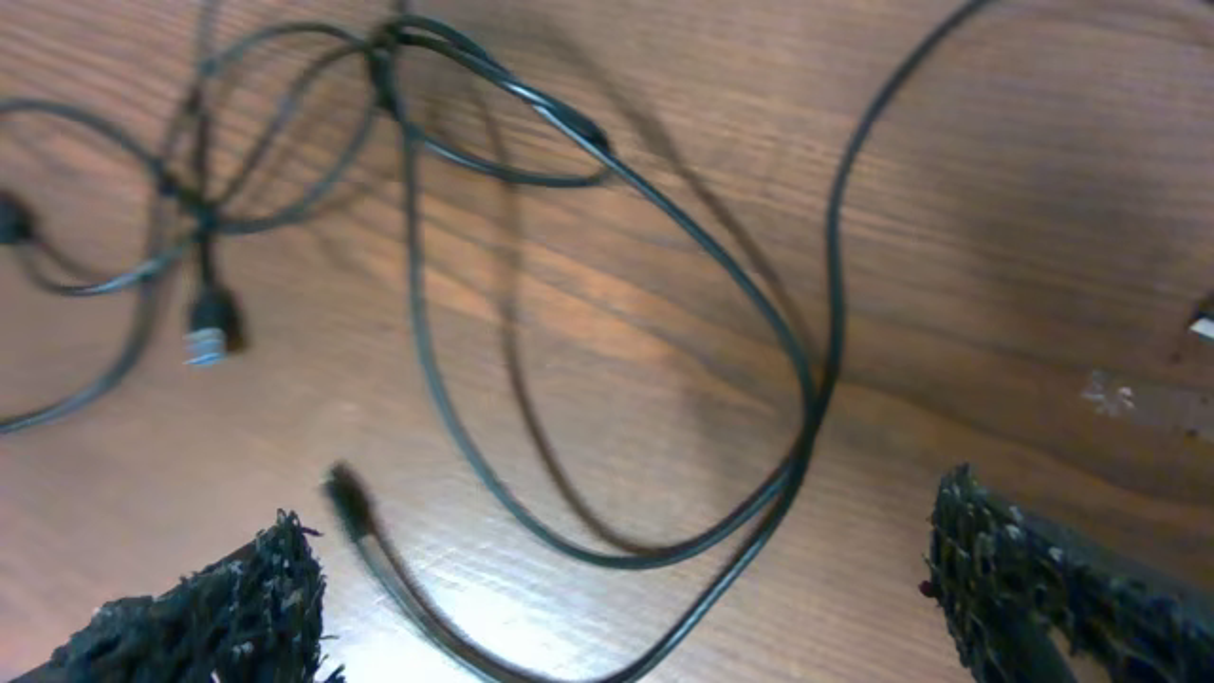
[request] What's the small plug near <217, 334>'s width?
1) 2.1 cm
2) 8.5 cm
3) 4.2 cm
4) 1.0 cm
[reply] 1)
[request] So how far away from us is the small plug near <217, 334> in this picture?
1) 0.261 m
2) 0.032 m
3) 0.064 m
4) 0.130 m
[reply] 1)
